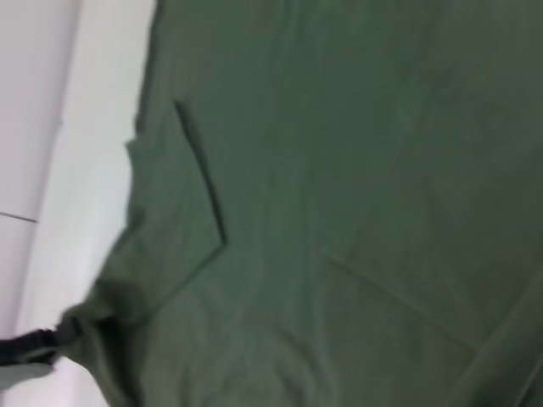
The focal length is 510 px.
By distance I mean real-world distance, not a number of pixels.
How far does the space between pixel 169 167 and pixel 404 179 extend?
0.289 meters

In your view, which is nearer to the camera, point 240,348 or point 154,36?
point 240,348

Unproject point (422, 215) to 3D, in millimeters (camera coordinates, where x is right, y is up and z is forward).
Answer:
(79, -6, 278)

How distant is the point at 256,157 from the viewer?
410mm

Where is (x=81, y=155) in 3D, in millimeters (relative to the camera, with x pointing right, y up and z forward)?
(-280, 71, 742)

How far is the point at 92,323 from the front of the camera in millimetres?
524

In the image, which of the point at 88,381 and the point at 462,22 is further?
the point at 88,381

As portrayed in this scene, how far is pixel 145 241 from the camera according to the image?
51.7cm

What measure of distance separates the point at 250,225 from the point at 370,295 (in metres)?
0.131

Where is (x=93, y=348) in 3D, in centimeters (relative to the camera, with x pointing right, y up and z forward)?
(-18.5, -14.6, 52.5)

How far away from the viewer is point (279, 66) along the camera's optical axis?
0.412 meters

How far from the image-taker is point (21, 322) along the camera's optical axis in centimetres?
76.8

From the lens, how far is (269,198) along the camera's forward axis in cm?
38.6

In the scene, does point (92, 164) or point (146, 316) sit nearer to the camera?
point (146, 316)

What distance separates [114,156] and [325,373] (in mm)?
443

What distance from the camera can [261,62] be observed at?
43.4cm

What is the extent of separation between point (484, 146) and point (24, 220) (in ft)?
2.508

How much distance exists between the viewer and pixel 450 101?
11.06 inches

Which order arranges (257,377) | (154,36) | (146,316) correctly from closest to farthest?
(257,377) < (146,316) < (154,36)

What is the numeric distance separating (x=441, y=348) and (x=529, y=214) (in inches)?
3.03

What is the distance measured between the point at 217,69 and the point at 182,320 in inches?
9.20

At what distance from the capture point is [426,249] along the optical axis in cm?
27.2

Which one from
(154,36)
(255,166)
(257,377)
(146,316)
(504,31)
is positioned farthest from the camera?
(154,36)
